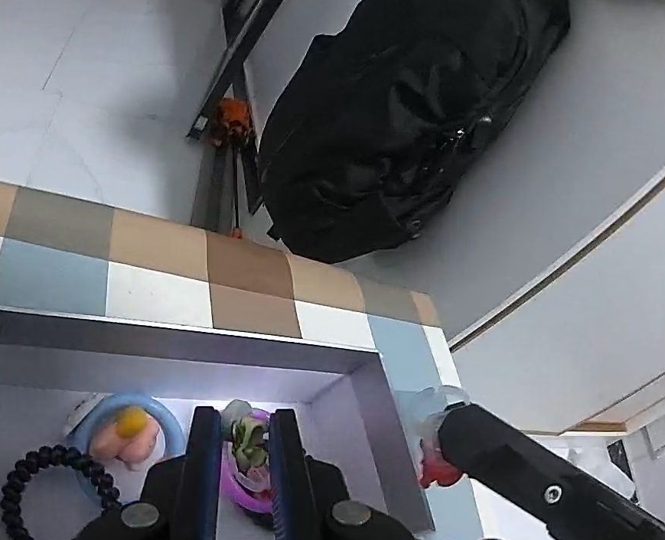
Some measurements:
<question>what is the distance from camera to point (x=79, y=33) minus the distance to point (x=447, y=360)</question>
<answer>75.9 centimeters</answer>
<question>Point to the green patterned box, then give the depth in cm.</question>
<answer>No green patterned box in this image</answer>
<question>Where in the image can you see a grey open box?</question>
<answer>(x=181, y=335)</answer>
